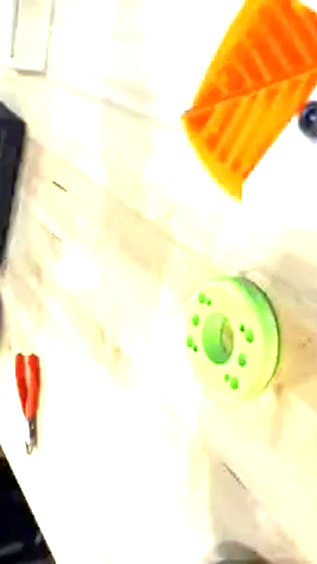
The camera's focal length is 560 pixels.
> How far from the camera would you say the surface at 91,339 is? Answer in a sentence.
Its depth is about 621 mm.
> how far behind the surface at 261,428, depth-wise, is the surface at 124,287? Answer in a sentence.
The surface at 124,287 is farther by 155 mm.
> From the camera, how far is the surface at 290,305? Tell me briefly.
Roughly 377 mm.
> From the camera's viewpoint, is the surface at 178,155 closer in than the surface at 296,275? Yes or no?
No
